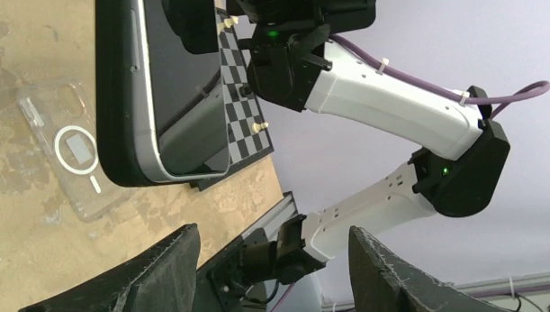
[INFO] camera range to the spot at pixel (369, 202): 0.52 m
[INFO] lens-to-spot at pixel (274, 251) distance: 0.62 m
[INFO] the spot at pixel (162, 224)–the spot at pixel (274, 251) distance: 0.19 m
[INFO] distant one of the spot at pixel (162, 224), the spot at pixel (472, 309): the spot at pixel (162, 224)
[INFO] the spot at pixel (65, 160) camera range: 0.42 m
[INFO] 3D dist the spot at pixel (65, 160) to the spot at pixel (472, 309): 0.43 m
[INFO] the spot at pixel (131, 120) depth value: 0.12 m
